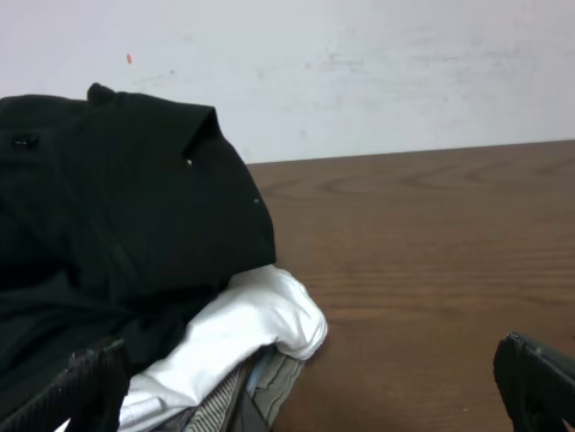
far object the white wall @ column 407, row 60 vs the spot at pixel column 243, row 409: the white wall @ column 407, row 60
camera range to the spot at pixel column 364, row 310: 33.1cm
depth to the spot at pixel column 560, row 103: 58.1cm
white garment pixel: column 241, row 324
